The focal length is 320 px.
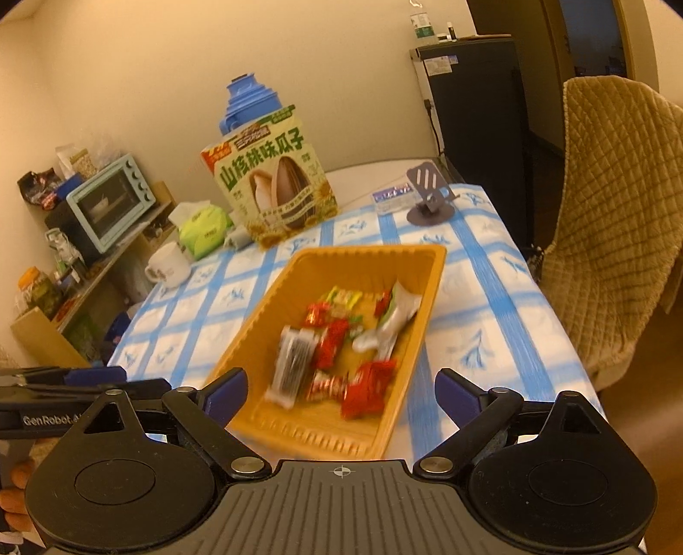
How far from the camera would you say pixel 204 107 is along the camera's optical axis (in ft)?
3.695

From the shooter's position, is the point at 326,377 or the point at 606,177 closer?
the point at 326,377

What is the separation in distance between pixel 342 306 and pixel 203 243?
48.2 cm

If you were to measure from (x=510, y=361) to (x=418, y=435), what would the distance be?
0.121m

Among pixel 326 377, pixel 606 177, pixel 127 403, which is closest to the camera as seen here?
pixel 127 403

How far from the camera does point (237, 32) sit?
3.045 feet

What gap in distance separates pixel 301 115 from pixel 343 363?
3.588ft

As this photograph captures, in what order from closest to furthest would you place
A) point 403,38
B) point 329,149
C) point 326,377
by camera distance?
point 326,377
point 403,38
point 329,149

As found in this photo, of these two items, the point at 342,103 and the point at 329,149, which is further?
the point at 329,149

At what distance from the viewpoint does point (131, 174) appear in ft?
3.997

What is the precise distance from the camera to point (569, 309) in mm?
658

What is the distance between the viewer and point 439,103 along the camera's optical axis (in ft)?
2.648

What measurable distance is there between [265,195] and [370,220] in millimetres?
209

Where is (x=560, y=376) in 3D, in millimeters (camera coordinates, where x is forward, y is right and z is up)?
(253, 217, -94)

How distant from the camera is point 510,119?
2.601 feet

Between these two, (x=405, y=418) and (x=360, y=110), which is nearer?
(x=405, y=418)

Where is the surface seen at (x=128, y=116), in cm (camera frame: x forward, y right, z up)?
(110.9, -97.3, 76.0)

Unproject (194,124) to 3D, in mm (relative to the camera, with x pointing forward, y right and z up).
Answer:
(1171, -628, 667)

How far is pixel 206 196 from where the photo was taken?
1.399 meters

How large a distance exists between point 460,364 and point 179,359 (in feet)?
1.400

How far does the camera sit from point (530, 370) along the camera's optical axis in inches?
10.71

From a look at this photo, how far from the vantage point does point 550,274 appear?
0.767 meters

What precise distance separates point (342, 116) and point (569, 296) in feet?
3.293
